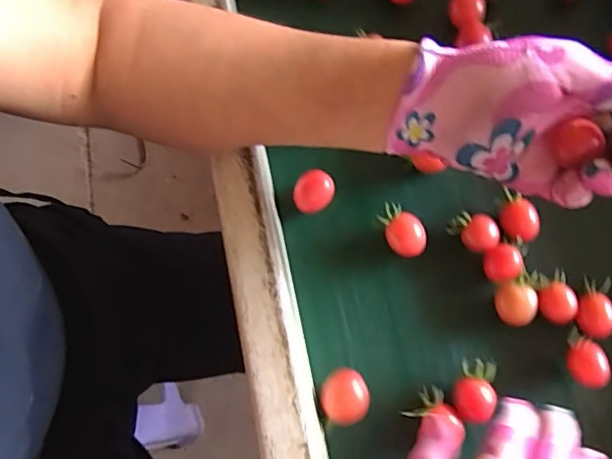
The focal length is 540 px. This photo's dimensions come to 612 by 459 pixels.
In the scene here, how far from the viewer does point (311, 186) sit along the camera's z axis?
38.4 cm

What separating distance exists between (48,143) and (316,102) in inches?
34.45

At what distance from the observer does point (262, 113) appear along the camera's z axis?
0.312 m

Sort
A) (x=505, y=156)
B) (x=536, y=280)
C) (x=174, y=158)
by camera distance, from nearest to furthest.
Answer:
1. (x=505, y=156)
2. (x=536, y=280)
3. (x=174, y=158)

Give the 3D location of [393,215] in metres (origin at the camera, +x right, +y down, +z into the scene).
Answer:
(0.061, -0.010, 0.370)

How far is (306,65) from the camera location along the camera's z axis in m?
0.302

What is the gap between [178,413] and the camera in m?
0.821

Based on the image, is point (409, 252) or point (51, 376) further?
point (409, 252)

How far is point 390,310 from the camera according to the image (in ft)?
1.265

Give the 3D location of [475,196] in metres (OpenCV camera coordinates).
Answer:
(0.121, -0.023, 0.382)

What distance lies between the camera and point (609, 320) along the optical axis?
0.342 m

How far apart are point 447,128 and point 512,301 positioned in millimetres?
139

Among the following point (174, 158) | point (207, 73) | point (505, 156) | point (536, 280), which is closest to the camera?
point (505, 156)

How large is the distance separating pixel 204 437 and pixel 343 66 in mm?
772

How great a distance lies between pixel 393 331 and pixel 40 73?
0.275 metres

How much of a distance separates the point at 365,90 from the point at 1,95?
0.202m

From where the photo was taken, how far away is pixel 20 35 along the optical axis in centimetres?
29.3

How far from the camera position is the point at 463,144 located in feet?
0.922

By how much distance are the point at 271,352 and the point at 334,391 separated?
54 mm

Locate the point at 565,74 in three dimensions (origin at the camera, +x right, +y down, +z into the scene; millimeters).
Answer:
(124, -74, 252)

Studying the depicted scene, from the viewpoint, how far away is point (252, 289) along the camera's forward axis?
0.332m

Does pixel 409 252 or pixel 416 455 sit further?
pixel 409 252

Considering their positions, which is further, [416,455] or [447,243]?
[447,243]
